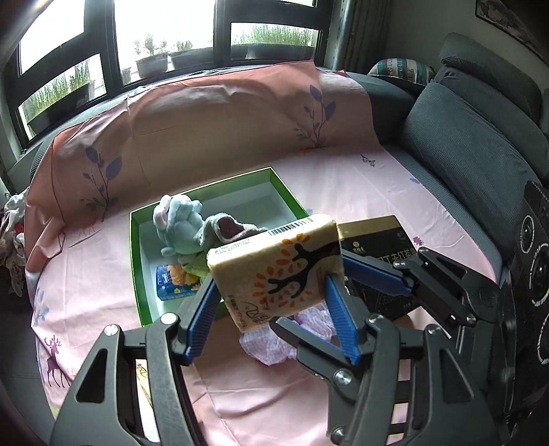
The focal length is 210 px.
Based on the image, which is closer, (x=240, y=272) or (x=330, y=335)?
(x=240, y=272)

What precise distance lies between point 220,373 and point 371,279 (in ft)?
0.772

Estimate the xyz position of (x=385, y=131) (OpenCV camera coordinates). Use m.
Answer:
(0.418, -0.353, 0.665)

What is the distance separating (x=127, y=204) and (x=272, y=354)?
0.433 meters

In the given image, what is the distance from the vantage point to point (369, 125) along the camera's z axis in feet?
1.996

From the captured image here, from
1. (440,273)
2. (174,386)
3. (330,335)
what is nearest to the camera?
(174,386)

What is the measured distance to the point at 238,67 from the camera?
87.3 centimetres

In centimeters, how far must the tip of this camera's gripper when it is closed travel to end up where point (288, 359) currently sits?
18.4

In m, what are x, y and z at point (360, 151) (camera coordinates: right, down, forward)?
(0.262, -0.226, 0.588)

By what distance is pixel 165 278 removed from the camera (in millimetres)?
273

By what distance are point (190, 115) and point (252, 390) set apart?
529 millimetres

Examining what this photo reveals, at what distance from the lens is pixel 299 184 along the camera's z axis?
0.456m

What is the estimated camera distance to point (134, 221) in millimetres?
297

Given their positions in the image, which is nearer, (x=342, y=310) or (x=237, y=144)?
(x=342, y=310)

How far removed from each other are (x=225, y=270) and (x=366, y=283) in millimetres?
89

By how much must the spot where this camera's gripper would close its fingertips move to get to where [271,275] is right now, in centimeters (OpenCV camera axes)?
(-0.2, -0.9, -2.4)

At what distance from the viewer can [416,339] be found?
62mm

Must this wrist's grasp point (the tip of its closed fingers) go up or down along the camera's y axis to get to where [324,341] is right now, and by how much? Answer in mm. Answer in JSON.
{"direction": "down", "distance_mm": 19}

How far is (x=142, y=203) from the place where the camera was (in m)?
0.400

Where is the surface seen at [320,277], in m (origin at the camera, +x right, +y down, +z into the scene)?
(0.026, 0.030, 0.115)

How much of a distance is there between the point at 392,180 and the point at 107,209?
74.9cm

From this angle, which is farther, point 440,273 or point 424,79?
point 424,79

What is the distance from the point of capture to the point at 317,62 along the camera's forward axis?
1.076 meters

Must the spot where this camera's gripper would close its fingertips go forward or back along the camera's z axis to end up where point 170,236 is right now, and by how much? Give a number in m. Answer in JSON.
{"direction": "forward", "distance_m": 0.123}

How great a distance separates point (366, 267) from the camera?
0.119 meters

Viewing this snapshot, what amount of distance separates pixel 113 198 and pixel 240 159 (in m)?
0.344

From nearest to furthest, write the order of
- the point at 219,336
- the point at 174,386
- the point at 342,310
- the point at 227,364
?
1. the point at 174,386
2. the point at 342,310
3. the point at 227,364
4. the point at 219,336
